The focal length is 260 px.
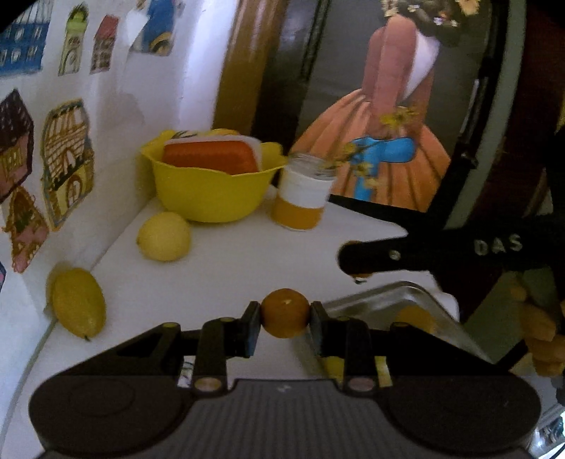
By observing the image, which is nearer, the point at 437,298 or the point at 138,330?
the point at 138,330

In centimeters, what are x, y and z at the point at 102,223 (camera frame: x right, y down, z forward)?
(-21.1, -2.5, 24.8)

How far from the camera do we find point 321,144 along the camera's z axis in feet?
2.330

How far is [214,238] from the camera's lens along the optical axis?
0.344 m

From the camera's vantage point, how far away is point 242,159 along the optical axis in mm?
322

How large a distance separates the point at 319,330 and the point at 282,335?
0.037 metres

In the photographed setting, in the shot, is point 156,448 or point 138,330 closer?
point 156,448

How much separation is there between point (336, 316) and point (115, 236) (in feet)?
0.951

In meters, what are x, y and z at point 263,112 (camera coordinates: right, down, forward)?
(-0.056, -0.353, 0.629)

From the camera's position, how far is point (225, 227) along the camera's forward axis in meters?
0.370

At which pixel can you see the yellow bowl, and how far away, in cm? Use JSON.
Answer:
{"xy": [212, 197], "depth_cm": 30.9}

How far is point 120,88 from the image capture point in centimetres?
21.2

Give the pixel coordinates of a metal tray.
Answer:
(406, 300)

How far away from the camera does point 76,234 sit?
0.195 metres

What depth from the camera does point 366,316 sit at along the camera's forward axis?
0.931 ft

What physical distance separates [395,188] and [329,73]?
0.447 metres

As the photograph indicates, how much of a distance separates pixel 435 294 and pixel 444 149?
686mm

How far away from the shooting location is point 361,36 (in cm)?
52.2

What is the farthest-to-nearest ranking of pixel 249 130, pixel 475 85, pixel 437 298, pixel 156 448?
pixel 475 85, pixel 249 130, pixel 437 298, pixel 156 448
